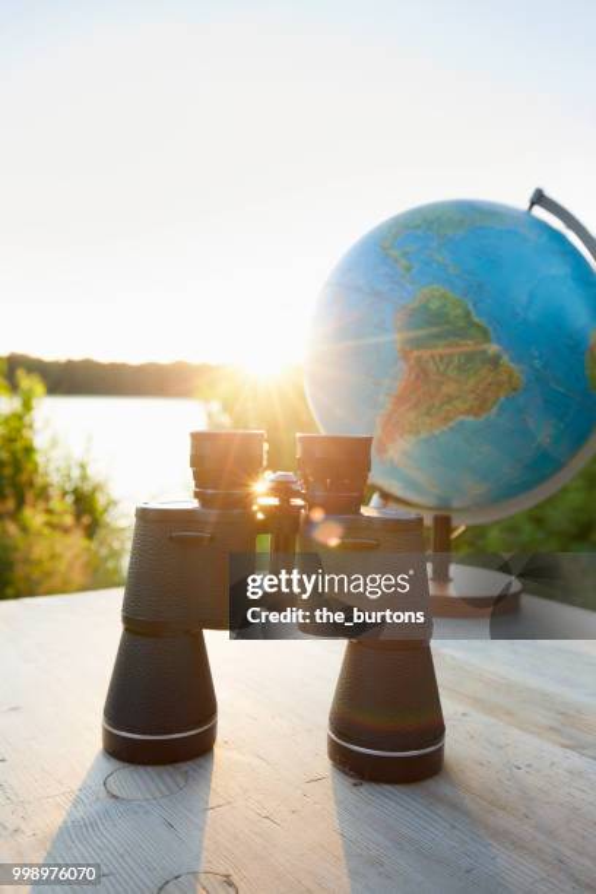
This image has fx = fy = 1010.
[request] How far off is the binocular lens barrel at [335, 471] from the black binoculars at [200, 601] (mm)? Number only.
[reply] 99
[request] 260 mm: is the black binoculars at [200, 601] wider than that? True or false?
[reply] False
[request] Quick check: width of the binocular lens barrel at [335, 471] (mm)? Number only.
[reply] 37
